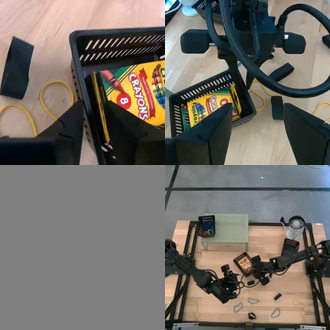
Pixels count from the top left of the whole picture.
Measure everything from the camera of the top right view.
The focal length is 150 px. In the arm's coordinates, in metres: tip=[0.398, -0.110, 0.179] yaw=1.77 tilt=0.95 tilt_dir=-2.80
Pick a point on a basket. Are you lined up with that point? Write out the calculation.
Basket: at (210, 108)
Going straight down, the gripper lands at: (270, 152)
Error right in the image: about -0.113 m
Error up in the image: about 0.083 m
Image right, in the arm's axes = (cos(yaw), sin(yaw)) = (cos(1.77), sin(1.77)) = (-0.198, 0.980)
Image up, in the arm's axes = (-sin(yaw), cos(yaw)) = (-0.980, -0.198)
Move = error right * image right + error up * image up = -0.113 * (-0.198, 0.980) + 0.083 * (-0.980, -0.198) = (-0.059, -0.127) m
New position = tip + move = (0.398, -0.110) + (-0.059, -0.127) = (0.339, -0.237) m
Length of the move = sqrt((-0.059)^2 + (-0.127)^2) = 0.140 m
Lined up (within 0.02 m)? 0.140 >= 0.02, so no
